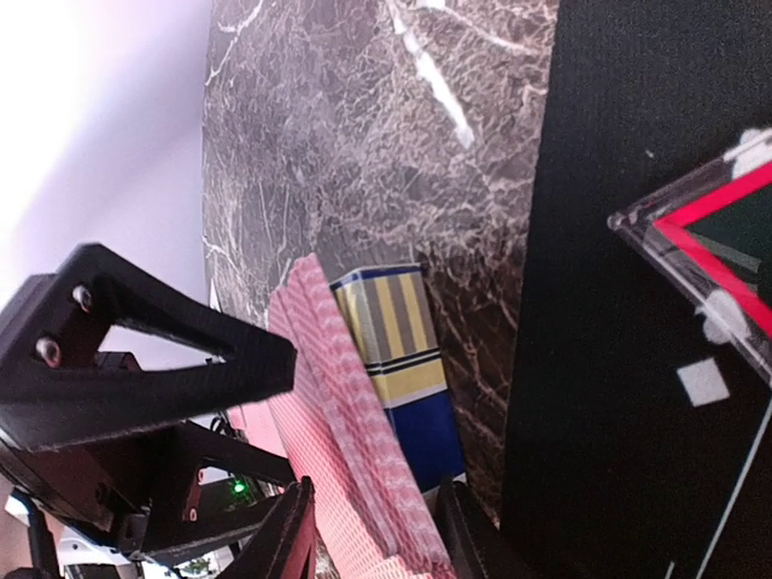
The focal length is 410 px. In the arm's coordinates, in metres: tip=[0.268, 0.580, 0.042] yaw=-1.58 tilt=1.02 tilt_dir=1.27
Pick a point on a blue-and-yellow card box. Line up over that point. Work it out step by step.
Blue-and-yellow card box: at (381, 300)
Where the gripper would land: (376, 500)
Offset right in the image ~ -0.012 m
Offset up in the image ~ 0.047 m
Image right, in the arm's axes = (cos(yaw), sin(yaw)) = (cos(-1.58), sin(-1.58)) = (-0.009, -1.000)
Image up, in the arm's axes = (-sin(yaw), cos(yaw)) = (1.000, -0.009)
Move = offset right * image right + offset up * image up = -0.012 * (-0.009, -1.000) + 0.047 * (1.000, -0.009) = (0.047, 0.012) m
Goal = tip + move = (0.268, 0.580) + (0.047, 0.012) = (0.315, 0.592) m
Distance to move = sqrt(0.047**2 + 0.012**2) = 0.049 m
Lined up already (within 0.02 m)? 0.049 >= 0.02, so no
